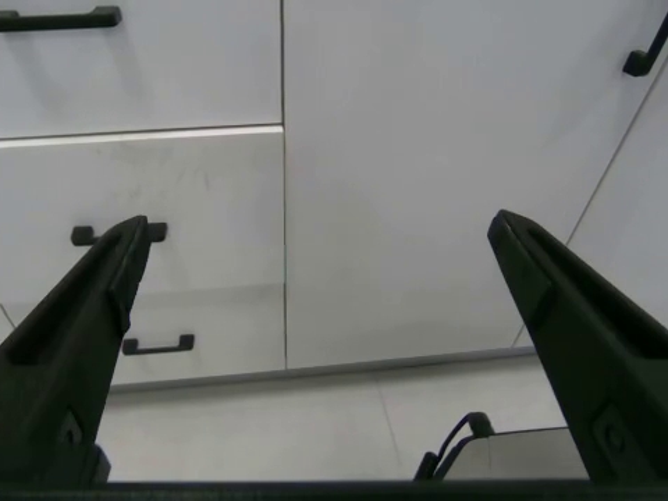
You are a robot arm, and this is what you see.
Tell me how far into the scene the white drawers @ (x=85, y=70) sits, measured from the camera. (in millimetres) Answer in JSON.
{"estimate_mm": 394}

Camera-to-surface at (x=202, y=134) range in millimetres? Answer in JSON.
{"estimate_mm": 446}

What distance is the surface at (x=180, y=285) from the camera at in millimetres? Answer in JSON.
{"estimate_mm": 568}

How far away from the viewer does the surface at (x=475, y=373) sit in millimetres? Answer in JSON.
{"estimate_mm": 888}

Less than 500mm from the camera: is that where the surface at (x=317, y=304) is? Answer in JSON.
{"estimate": false}

Compare the depth of the surface at (x=451, y=393) and the surface at (x=183, y=92). Which is farther? Answer in JSON.
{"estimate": "surface at (x=451, y=393)"}

